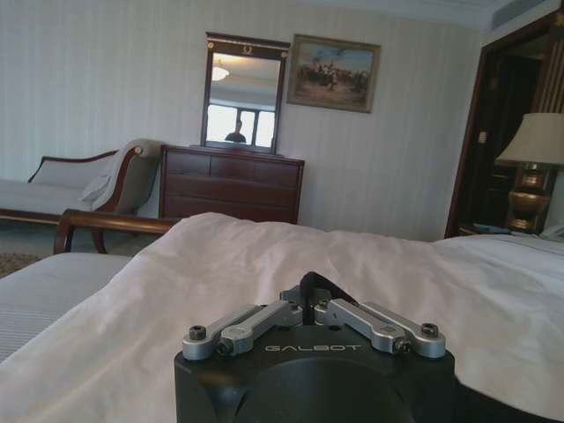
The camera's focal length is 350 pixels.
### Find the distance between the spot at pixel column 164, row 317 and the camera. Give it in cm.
53.2

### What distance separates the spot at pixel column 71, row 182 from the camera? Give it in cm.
309.5

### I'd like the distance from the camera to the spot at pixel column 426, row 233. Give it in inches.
139.2

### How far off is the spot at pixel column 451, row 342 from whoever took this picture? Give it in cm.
57.9

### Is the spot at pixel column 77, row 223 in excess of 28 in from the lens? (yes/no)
Yes

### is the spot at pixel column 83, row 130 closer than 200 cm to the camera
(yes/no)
No

